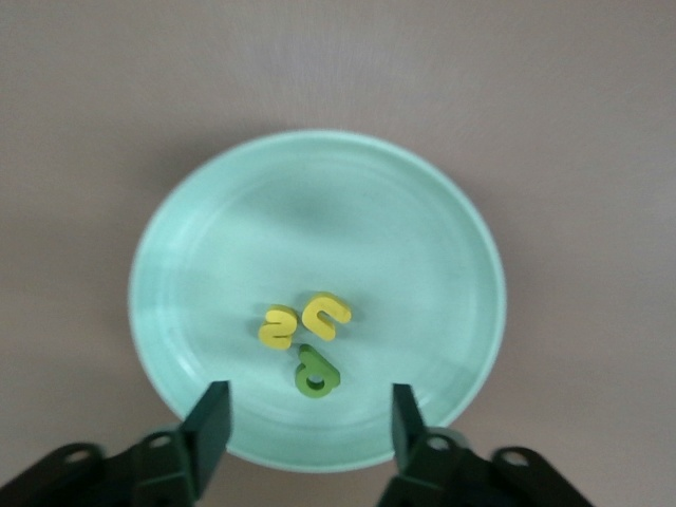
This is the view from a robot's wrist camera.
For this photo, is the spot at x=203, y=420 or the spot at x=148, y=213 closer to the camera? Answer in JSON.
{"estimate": "spot at x=203, y=420"}
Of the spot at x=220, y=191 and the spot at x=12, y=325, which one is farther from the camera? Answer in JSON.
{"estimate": "spot at x=12, y=325"}
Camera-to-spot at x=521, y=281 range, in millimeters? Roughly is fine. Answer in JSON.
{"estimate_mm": 242}
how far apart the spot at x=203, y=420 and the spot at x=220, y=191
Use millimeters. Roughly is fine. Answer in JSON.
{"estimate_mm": 119}
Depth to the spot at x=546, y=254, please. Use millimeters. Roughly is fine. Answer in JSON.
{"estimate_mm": 237}
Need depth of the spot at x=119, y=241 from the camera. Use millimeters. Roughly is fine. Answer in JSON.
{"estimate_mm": 230}
